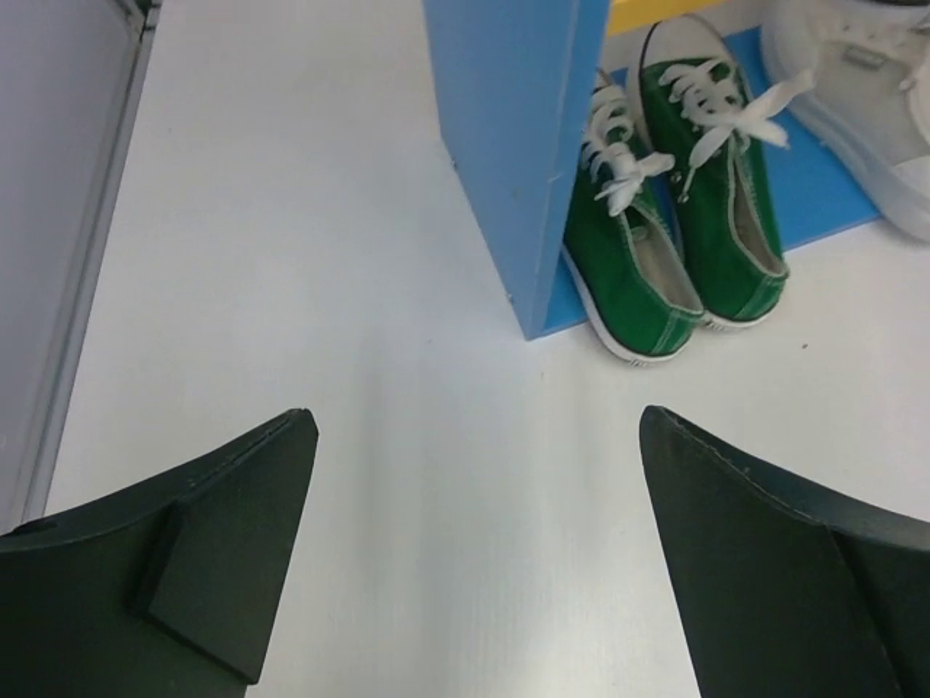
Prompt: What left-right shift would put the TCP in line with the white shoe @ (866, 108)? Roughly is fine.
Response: right by 279 mm

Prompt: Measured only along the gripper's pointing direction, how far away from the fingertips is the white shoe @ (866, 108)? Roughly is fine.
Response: about 314 mm

